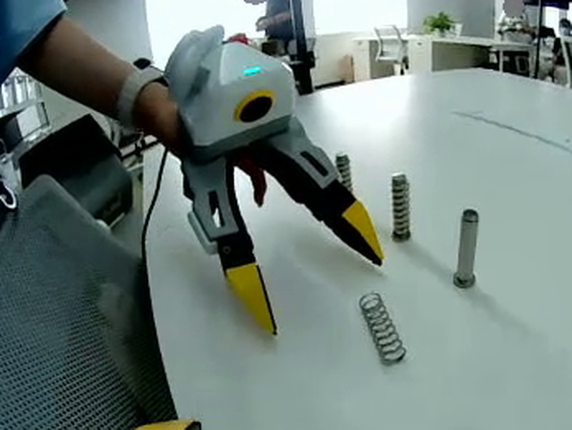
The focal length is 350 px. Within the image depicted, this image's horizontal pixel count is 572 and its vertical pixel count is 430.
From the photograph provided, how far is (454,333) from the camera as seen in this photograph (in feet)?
0.633

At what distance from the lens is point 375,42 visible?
397.6 cm

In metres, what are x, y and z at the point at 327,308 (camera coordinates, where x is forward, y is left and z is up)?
(0.241, -0.028, -0.067)

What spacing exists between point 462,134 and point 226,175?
41.0 centimetres

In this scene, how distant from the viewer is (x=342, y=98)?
835 mm

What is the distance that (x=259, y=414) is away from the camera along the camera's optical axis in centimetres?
18.1

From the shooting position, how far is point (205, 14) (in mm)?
3867

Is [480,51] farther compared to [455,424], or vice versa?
[480,51]

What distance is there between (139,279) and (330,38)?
15.390 feet

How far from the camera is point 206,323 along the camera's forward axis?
0.258 m

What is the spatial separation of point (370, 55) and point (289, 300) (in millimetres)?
4465

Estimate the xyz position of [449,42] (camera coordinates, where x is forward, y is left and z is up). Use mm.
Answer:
(2986, -1501, 1839)

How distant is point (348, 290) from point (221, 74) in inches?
6.88

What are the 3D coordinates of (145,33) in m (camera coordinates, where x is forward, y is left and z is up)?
(3.841, 1.958, 2.320)

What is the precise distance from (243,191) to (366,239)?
0.235 m

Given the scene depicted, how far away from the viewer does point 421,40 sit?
10.659ft

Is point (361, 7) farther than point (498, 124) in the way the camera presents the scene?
Yes

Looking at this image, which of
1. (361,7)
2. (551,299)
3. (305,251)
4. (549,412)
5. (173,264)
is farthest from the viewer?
(361,7)

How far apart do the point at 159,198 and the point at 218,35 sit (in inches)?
13.55

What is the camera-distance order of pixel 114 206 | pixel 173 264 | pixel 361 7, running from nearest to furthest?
pixel 173 264, pixel 114 206, pixel 361 7

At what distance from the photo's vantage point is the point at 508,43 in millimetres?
2753

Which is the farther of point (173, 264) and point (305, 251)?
point (173, 264)

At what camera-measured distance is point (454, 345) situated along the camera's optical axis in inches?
7.31
